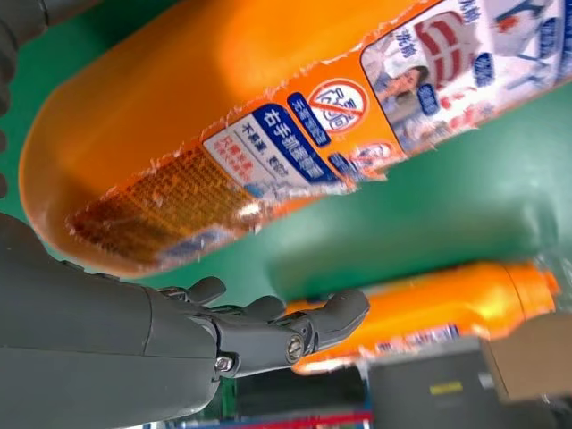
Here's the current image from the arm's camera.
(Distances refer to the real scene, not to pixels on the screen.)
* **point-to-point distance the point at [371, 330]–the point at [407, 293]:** 5 cm
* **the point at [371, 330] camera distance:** 38 cm
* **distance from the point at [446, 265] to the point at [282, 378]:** 49 cm
